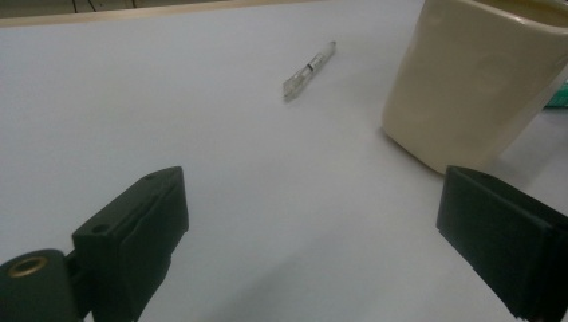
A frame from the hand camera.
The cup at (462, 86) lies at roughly 168 millimeters from the camera.
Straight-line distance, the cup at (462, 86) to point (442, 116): 22 millimeters.
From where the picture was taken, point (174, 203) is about 81 millimeters away.
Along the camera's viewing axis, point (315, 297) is 141 millimeters out.
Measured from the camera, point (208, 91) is 259 millimeters away.
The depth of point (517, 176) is 222 millimeters.
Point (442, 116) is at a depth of 185 millimeters.
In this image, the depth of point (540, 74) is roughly 147 millimeters.
